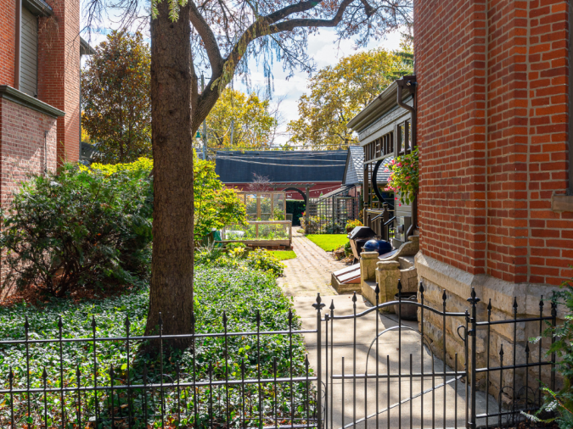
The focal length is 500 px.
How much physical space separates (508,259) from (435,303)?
1641 millimetres

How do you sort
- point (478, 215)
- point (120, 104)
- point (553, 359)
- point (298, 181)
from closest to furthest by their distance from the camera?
point (553, 359) < point (478, 215) < point (120, 104) < point (298, 181)

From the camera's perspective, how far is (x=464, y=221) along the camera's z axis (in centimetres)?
497

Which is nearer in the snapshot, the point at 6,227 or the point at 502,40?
the point at 502,40

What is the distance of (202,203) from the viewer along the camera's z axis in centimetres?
1269

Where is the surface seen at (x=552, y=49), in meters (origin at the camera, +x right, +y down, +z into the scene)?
(2.23, -1.39, 4.02)

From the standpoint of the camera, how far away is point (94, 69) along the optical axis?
20865 mm

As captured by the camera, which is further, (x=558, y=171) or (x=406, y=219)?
(x=406, y=219)

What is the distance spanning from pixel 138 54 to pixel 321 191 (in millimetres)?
19706

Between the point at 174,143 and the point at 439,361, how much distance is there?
3.74 m

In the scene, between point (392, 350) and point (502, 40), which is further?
point (392, 350)

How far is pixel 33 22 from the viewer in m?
13.8

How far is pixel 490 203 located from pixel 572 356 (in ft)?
6.21

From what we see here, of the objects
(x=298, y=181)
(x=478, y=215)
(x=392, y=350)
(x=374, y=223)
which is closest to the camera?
(x=478, y=215)

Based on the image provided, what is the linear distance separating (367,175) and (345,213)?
1282 centimetres

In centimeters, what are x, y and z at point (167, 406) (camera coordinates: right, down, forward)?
(-92, 149, 391)

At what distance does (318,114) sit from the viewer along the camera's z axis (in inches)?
1690

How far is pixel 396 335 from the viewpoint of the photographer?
6293 mm

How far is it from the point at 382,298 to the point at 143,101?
53.0ft

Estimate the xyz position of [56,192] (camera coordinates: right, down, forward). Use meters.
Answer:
(-3.86, -0.38, 8.61)

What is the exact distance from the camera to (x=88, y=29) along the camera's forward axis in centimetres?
541

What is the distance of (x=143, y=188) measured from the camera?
983cm

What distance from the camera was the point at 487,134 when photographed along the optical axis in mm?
4703
